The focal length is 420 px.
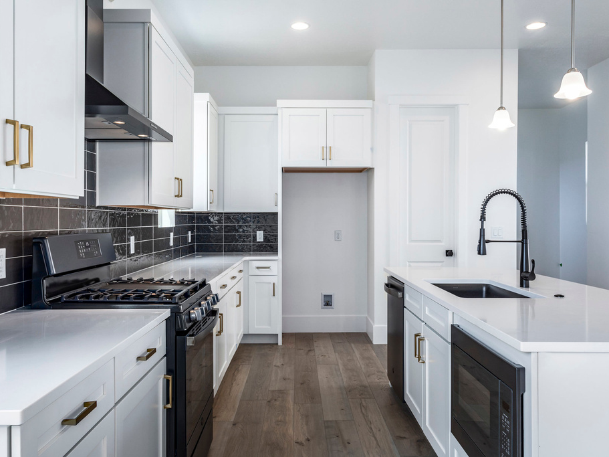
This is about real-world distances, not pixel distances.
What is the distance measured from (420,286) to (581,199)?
490 cm

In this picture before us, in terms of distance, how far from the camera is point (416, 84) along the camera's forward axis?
4.03 meters

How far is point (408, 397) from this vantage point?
2501 mm

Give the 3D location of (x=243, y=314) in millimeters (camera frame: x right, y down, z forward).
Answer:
(-569, 807, 3964)

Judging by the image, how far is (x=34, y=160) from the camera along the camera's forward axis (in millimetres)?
1305

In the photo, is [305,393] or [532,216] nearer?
[305,393]

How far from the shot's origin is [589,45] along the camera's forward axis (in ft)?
12.6

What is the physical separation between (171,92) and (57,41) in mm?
1117

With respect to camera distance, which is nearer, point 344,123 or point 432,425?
point 432,425

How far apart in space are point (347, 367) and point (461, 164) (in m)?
2.15

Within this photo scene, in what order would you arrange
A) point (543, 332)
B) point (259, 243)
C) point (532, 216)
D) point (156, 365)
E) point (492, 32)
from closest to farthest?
point (543, 332) → point (156, 365) → point (492, 32) → point (259, 243) → point (532, 216)

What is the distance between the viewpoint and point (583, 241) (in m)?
5.85

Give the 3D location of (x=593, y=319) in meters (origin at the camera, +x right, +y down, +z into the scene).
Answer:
(0.99, 0.31, 1.43)

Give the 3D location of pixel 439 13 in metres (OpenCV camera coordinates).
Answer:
(1.06, -1.69, 3.30)

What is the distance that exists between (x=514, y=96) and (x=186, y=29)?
3059mm

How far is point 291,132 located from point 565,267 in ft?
14.8

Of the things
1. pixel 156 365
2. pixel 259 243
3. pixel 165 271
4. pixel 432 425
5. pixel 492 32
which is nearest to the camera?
pixel 156 365

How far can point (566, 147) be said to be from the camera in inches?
230

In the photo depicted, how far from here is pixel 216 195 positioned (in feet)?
13.4

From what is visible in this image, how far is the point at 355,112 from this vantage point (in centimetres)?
401

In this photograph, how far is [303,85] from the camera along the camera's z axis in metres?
4.48

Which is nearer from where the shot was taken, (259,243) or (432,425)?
(432,425)

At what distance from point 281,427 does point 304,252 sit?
2.27 m
